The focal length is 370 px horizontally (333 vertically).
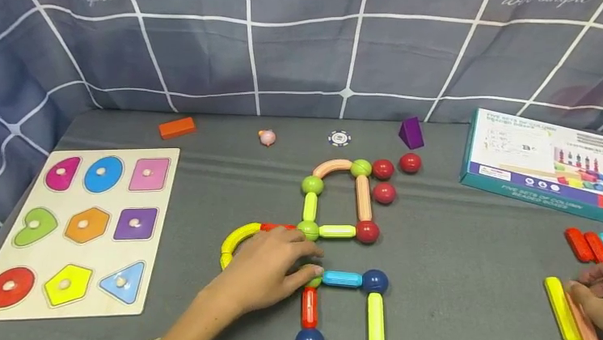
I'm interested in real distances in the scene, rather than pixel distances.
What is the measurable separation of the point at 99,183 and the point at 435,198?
0.54m

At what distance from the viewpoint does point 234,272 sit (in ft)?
1.37

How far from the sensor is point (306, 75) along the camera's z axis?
613 mm

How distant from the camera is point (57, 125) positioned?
27.00 inches

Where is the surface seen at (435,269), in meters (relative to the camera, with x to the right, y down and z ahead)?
(0.185, 0.151, 0.525)

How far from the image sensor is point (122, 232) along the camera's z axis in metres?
0.56

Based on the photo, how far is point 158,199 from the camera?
588 millimetres

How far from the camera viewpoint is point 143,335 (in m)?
0.47

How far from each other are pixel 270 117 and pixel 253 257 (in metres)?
0.35

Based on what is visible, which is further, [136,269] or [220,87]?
[220,87]

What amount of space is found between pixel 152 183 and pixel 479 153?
0.53 metres

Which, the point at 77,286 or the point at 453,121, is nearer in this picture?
the point at 77,286

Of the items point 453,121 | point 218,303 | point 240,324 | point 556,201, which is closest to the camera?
point 218,303

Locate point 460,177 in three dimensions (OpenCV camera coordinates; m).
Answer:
(0.260, 0.013, 0.610)

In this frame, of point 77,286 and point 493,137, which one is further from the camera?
point 493,137

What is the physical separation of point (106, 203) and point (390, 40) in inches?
20.22

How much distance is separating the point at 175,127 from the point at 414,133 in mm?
428

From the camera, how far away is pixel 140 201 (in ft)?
1.93

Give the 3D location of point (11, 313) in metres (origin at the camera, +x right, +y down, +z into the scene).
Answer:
(-0.369, 0.201, 0.490)

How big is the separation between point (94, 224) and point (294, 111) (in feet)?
1.28

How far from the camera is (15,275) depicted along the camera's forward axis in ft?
1.70

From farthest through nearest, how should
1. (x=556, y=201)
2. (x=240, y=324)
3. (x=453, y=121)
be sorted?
(x=453, y=121), (x=556, y=201), (x=240, y=324)

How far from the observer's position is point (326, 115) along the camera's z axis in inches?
27.68
